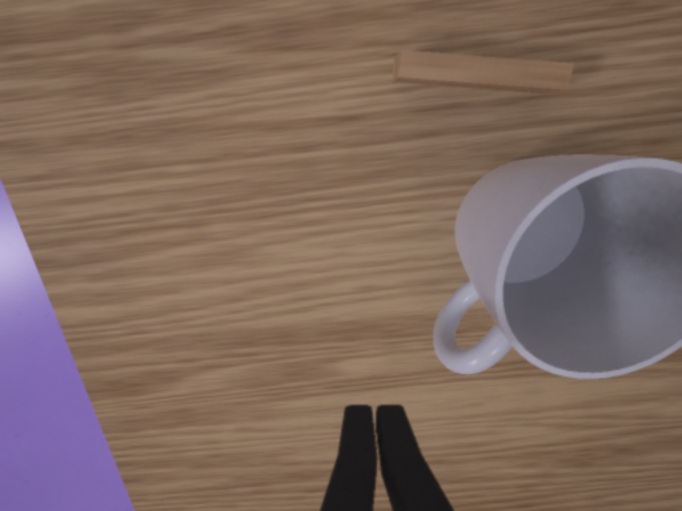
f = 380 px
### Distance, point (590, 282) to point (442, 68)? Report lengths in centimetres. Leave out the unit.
11.8

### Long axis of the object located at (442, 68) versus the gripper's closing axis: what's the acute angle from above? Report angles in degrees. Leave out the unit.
4

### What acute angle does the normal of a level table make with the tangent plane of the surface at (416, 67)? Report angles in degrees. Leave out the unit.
90

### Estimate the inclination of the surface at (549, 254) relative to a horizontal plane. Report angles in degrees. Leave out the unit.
0

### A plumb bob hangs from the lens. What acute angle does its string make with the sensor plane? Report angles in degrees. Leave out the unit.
70

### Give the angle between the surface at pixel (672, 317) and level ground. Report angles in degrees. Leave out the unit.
89

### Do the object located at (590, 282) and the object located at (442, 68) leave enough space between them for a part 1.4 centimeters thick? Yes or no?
yes

